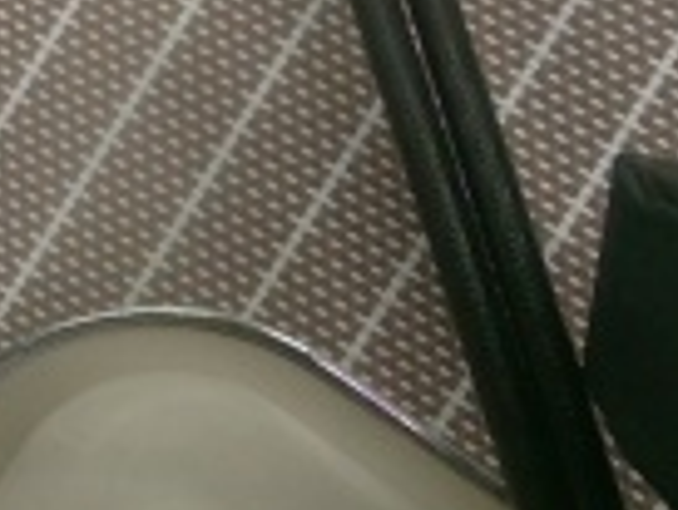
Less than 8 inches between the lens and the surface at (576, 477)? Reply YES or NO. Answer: YES
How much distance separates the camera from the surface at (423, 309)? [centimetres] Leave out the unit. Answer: 13.3
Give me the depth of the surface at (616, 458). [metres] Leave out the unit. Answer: 0.112
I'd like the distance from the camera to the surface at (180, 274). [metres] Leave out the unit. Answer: 0.131
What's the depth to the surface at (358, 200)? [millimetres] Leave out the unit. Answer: 132
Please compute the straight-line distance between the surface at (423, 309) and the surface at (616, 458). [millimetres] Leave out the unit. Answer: 29
